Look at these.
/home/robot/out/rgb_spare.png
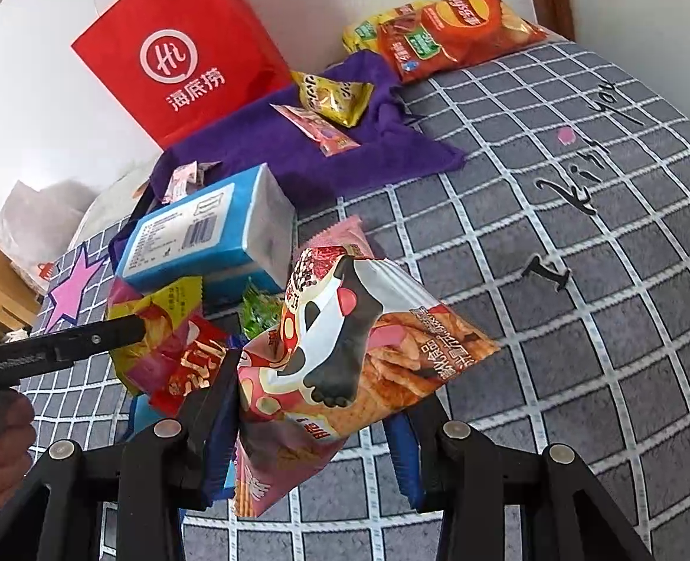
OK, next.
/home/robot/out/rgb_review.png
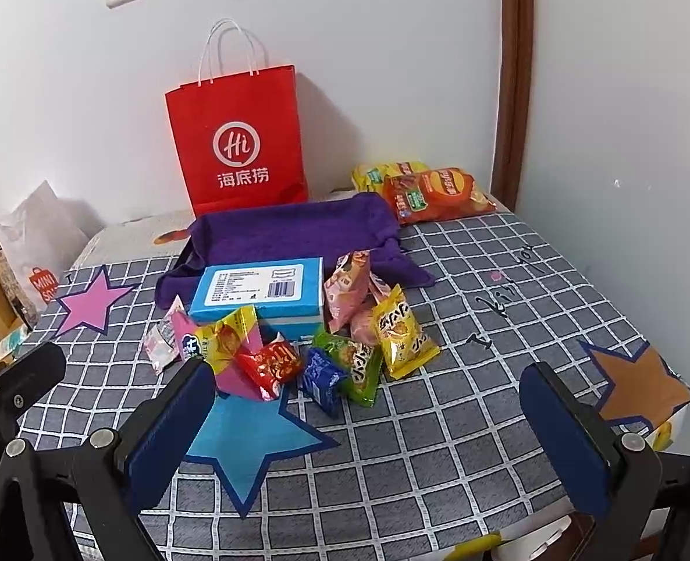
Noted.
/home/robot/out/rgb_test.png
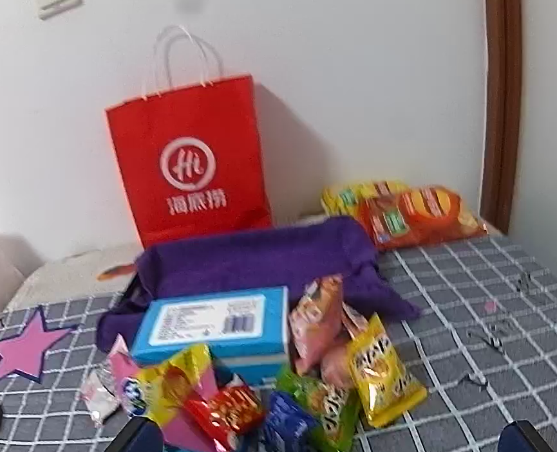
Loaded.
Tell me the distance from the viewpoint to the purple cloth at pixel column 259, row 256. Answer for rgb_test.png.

23.7 inches

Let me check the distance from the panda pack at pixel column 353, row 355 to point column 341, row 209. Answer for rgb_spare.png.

8.8 inches

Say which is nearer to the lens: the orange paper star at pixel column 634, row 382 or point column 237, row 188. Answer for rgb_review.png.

the orange paper star at pixel column 634, row 382

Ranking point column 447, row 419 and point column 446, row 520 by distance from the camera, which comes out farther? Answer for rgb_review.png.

point column 447, row 419

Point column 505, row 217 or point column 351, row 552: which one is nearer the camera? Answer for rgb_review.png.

point column 351, row 552

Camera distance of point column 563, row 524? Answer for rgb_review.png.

8.3 inches

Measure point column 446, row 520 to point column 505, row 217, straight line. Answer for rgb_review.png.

21.1 inches

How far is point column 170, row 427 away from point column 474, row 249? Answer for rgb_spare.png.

7.7 inches

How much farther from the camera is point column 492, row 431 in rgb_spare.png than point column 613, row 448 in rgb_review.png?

3.6 inches

